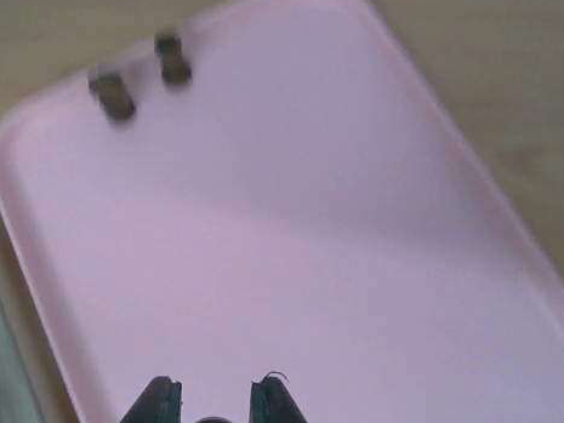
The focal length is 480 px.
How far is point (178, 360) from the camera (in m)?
0.23
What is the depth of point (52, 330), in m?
0.23
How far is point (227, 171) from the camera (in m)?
0.25
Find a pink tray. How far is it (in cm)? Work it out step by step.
Position in the image: (291, 215)
Edges: (81, 422), (516, 215)
Size in the image = sqrt((516 - 81)^2 + (422 - 215)^2) = 482 px
Actual size: about 22.2 cm
Depth = focal length * actual size / size in the image = 480 * 22.2 / 482 = 22.1 cm
